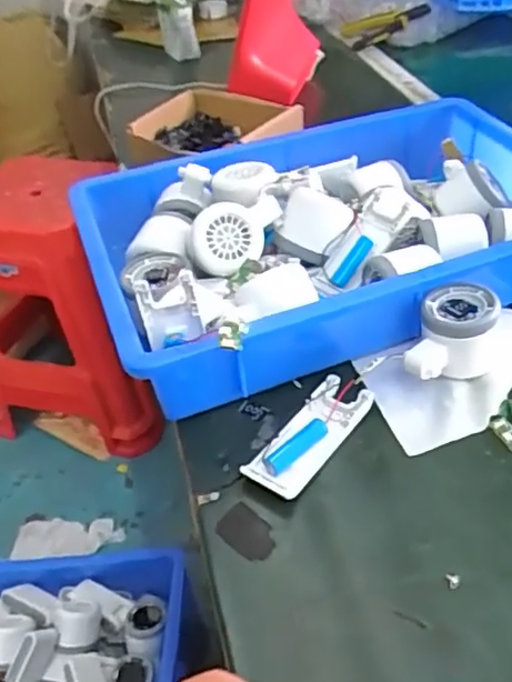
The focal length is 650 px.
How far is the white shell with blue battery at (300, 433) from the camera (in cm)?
45.3
